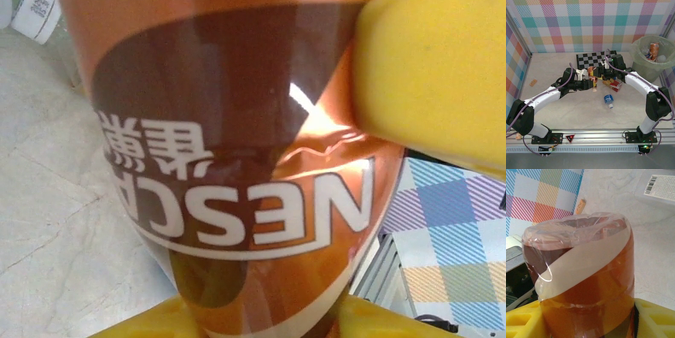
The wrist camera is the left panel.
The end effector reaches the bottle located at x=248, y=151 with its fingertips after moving 0.3 centimeters to the left, 5.7 centimeters up and 2.6 centimeters back.
